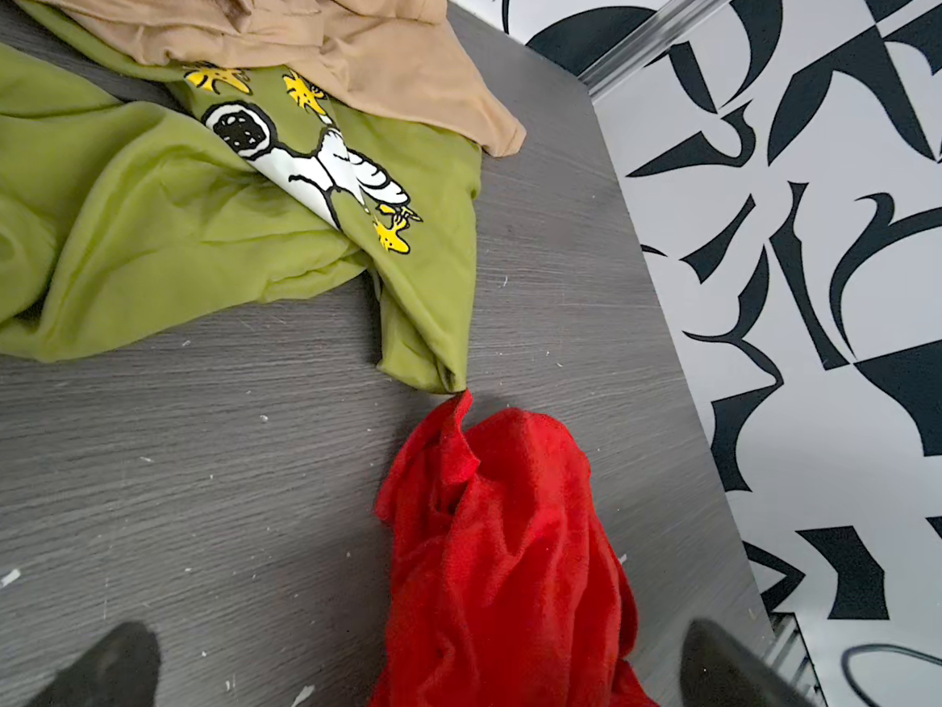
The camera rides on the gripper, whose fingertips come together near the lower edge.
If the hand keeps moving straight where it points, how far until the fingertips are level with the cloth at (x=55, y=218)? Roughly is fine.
6 inches
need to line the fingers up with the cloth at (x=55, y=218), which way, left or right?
Left
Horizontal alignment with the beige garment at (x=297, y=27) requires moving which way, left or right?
Left
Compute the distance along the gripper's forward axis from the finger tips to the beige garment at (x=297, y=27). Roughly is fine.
11 inches
